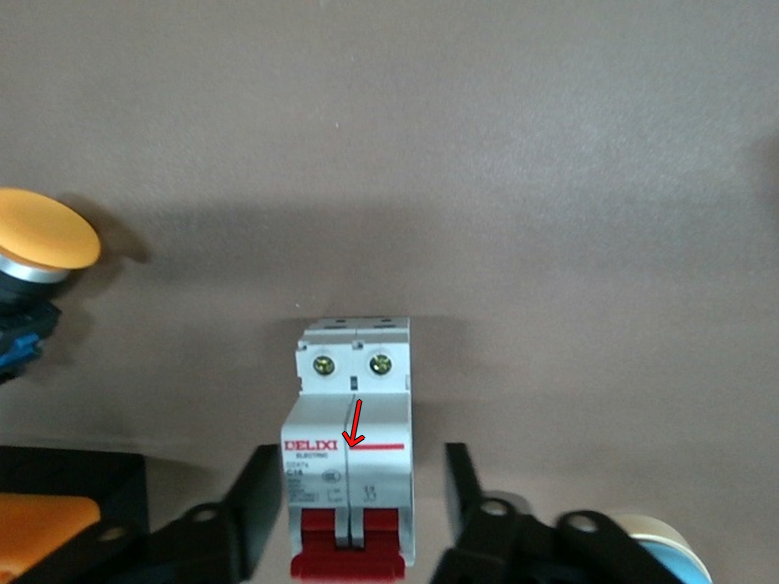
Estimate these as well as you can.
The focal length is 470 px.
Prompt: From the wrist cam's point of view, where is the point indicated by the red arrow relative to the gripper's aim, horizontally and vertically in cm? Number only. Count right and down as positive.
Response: [0, -2]

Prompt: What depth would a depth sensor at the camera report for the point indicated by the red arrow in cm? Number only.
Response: 13

